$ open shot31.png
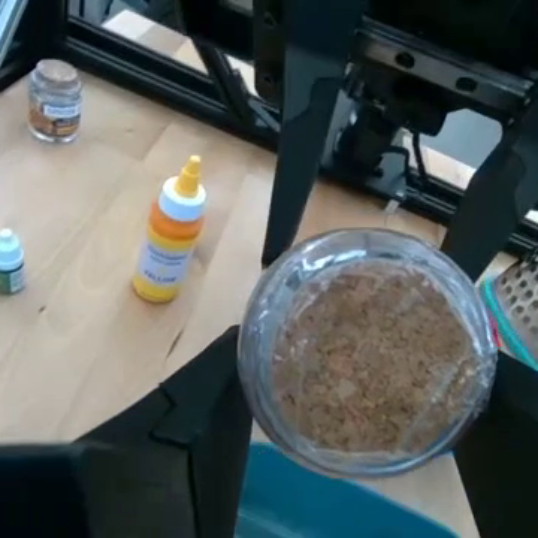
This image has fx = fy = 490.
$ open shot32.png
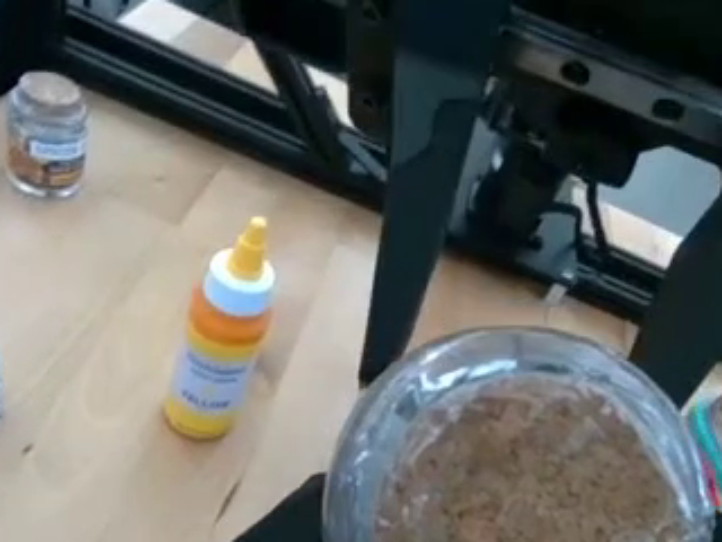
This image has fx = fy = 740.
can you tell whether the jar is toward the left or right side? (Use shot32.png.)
left
